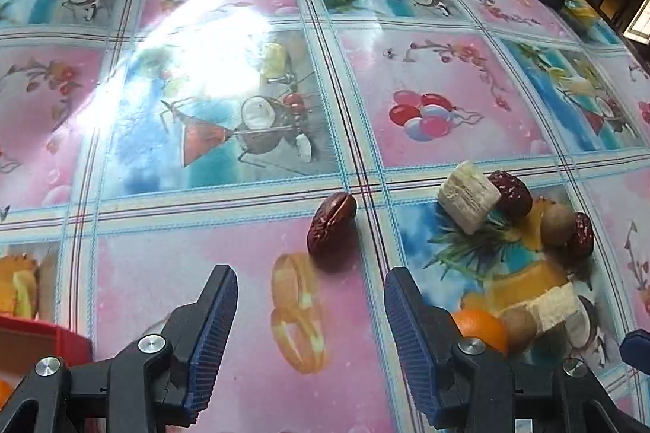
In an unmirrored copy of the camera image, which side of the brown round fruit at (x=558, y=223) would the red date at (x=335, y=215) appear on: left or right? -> left
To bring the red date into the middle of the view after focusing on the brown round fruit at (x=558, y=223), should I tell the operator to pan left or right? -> left
